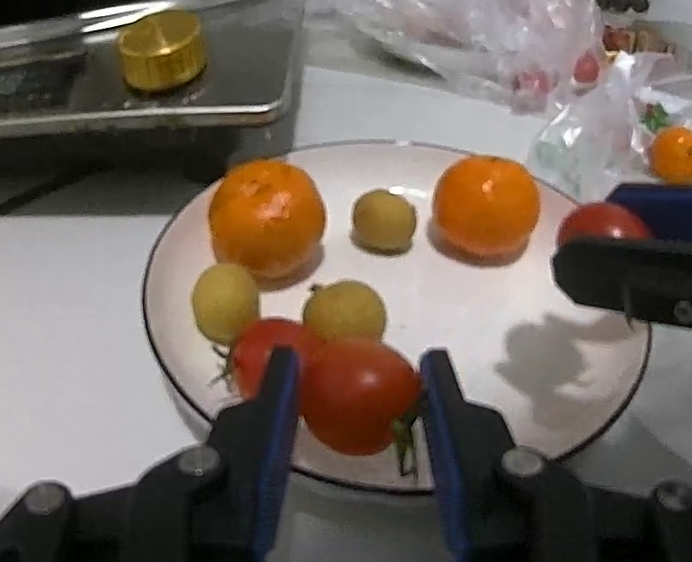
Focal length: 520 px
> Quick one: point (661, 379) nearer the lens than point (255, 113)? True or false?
True
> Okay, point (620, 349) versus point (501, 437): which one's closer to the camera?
Point (501, 437)
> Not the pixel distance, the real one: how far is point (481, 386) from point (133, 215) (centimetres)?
18.7 centimeters
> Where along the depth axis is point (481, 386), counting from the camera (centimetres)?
16.5 centimeters
